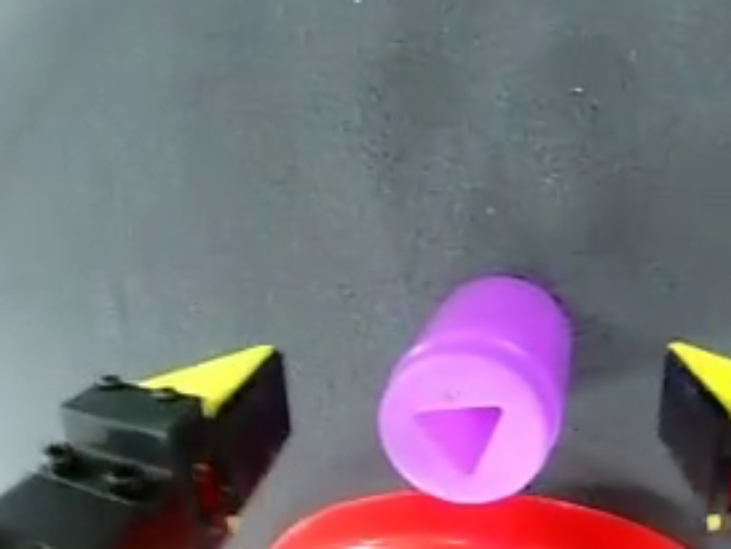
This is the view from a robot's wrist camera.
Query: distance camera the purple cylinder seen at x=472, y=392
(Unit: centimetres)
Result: 9.3 centimetres
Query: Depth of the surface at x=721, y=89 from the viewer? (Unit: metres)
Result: 0.110 metres
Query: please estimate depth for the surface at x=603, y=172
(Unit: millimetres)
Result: 125 millimetres
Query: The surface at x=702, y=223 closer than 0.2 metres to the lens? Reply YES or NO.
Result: YES
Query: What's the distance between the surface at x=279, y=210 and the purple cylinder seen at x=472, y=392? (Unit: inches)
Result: 3.4 inches
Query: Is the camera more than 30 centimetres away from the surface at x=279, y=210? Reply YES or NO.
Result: NO
